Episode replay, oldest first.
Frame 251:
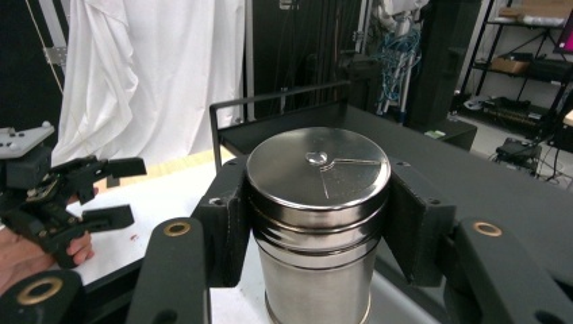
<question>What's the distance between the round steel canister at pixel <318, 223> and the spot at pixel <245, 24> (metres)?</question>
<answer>About 1.918 m</answer>
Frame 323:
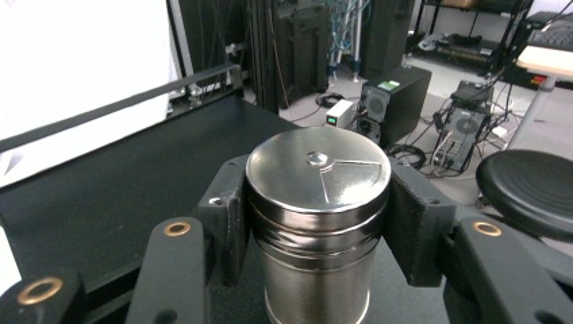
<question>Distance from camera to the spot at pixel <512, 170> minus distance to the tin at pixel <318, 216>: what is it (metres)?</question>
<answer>About 0.726 m</answer>
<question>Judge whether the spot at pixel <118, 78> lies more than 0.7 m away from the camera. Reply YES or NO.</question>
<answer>YES</answer>
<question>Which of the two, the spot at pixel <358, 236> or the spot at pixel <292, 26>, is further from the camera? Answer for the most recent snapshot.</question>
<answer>The spot at pixel <292, 26></answer>
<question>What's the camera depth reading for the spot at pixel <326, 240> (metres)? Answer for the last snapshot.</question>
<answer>About 0.068 m</answer>
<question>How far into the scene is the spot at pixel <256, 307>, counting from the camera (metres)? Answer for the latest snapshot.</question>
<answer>About 0.134 m</answer>
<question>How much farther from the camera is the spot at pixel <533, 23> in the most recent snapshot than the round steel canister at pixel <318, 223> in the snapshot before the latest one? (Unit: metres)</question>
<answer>1.928 m</answer>
